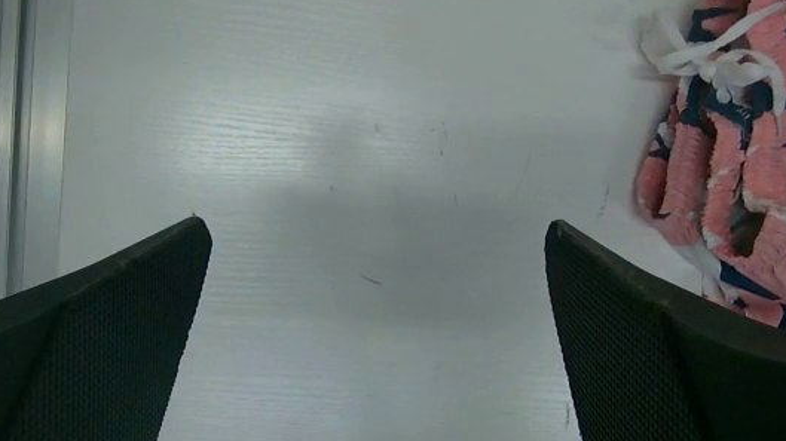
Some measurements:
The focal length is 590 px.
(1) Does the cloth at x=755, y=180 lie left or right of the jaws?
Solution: right
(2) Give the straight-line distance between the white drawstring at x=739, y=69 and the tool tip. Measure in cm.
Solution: 26.6
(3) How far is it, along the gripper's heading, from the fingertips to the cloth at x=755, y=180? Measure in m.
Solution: 0.120
